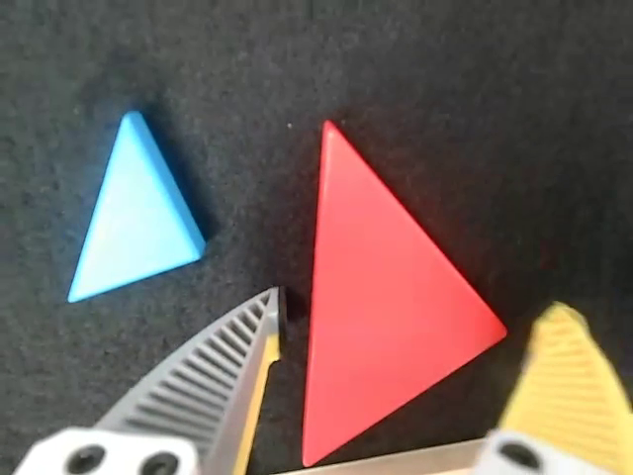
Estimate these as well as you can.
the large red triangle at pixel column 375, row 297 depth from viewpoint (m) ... 0.107
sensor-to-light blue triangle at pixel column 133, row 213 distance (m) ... 0.099
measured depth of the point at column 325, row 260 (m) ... 0.106
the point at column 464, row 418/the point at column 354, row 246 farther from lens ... point at column 464, row 418
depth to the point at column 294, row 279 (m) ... 0.115
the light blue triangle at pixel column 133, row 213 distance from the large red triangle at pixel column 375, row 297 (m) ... 0.058
